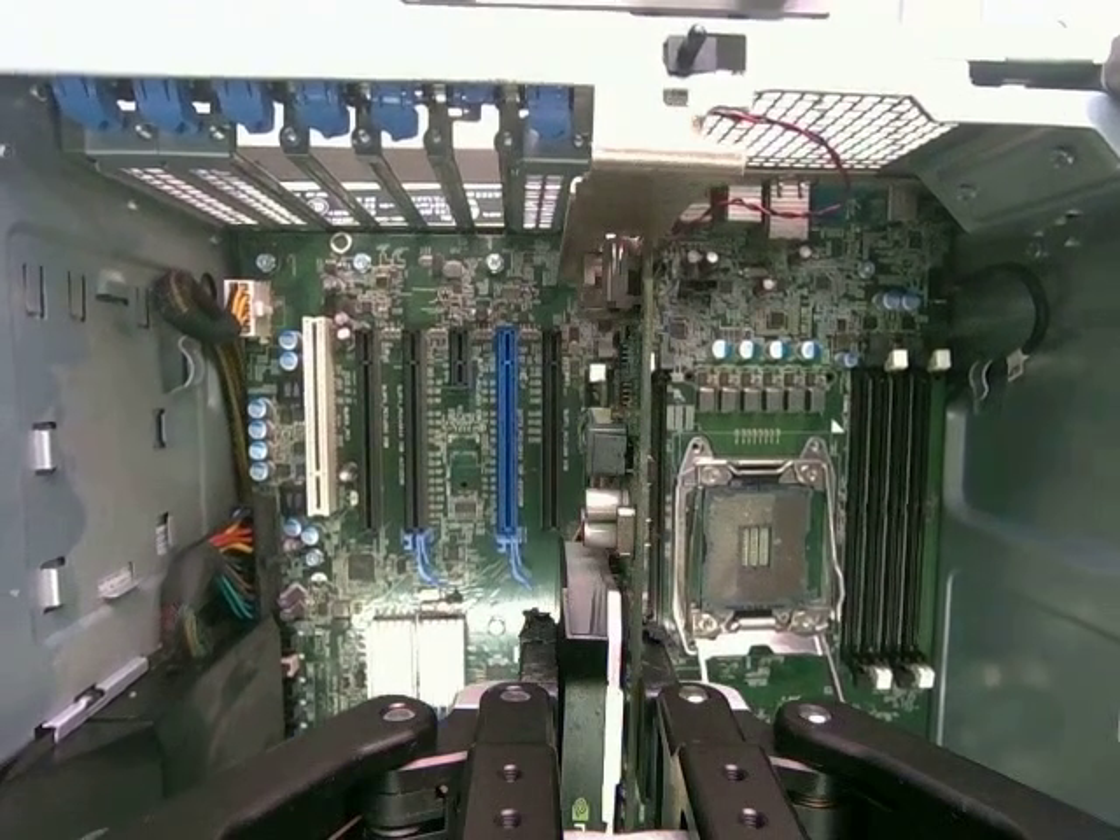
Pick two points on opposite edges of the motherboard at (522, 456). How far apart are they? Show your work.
Real span ≈ 31.4 cm
Opposite edges: (251, 455), (937, 459)
Span in the image = √((937 - 251)² + (459 - 455)²) = 686 px
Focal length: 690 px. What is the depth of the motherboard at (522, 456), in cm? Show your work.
Depth = focal length × real span / span in the image = 690 × 31.4 / 686 = 31.6 cm
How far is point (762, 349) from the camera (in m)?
0.314
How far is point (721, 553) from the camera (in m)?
0.321
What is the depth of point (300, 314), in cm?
30.3
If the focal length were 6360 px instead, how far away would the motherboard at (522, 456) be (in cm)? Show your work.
Depth = focal length × real span / span in the image = 6360 × 31.4 / 686 = 291.1 cm
